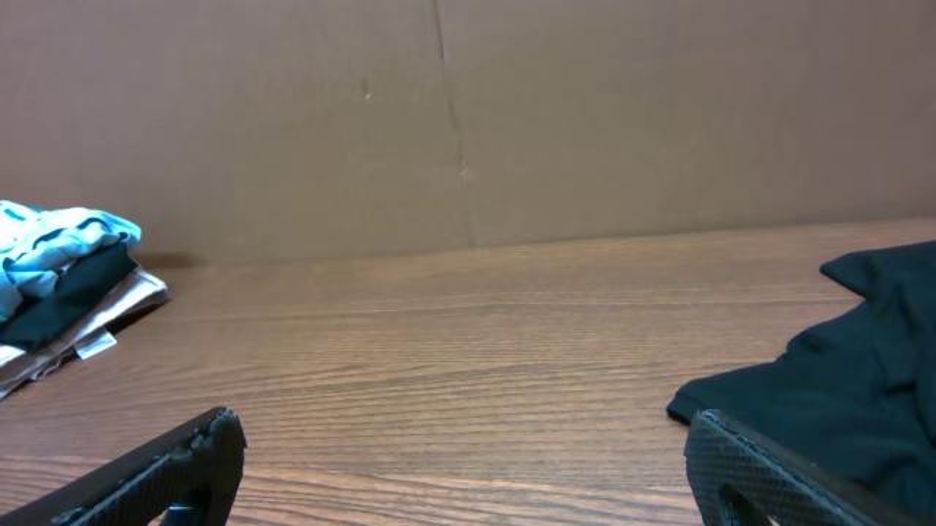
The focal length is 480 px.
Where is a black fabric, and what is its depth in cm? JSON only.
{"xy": [47, 314], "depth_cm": 51.7}
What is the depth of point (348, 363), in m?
0.46
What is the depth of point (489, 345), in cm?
44.8
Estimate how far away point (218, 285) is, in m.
0.68
